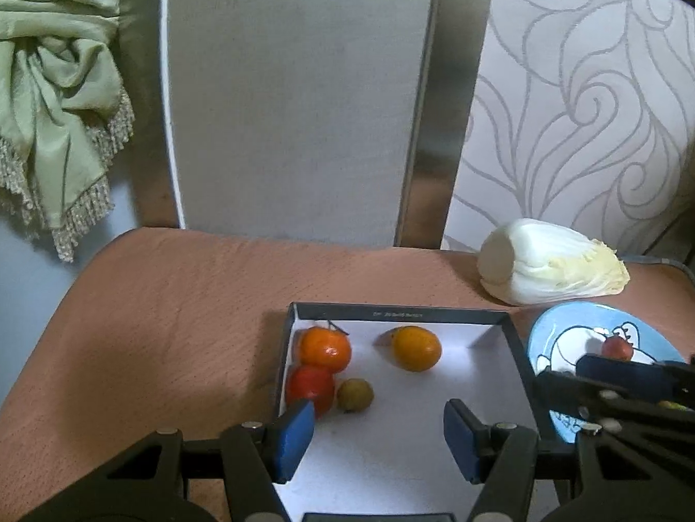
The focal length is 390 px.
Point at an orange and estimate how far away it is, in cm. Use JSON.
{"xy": [326, 347], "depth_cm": 25.8}
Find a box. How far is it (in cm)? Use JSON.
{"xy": [398, 313], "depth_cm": 28.6}
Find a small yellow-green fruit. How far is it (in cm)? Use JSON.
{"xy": [355, 394], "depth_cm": 24.7}
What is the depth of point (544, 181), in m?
0.479
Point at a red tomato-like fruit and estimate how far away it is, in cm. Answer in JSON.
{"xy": [311, 388], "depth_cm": 23.6}
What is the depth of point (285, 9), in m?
0.276
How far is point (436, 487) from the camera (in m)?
0.222
